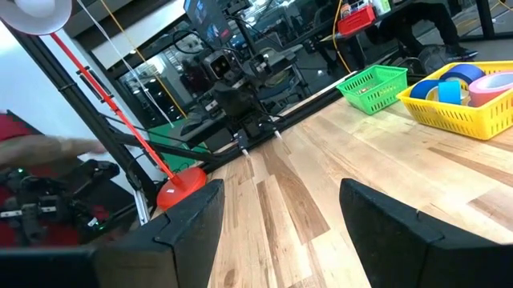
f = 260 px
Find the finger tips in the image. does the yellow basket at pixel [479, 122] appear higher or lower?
higher

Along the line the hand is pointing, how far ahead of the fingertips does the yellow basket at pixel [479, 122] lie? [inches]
8.1

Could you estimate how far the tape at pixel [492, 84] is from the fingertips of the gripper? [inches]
15.0

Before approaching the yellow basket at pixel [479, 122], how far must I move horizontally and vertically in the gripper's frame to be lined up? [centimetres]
right: 25.4, down: 3.0

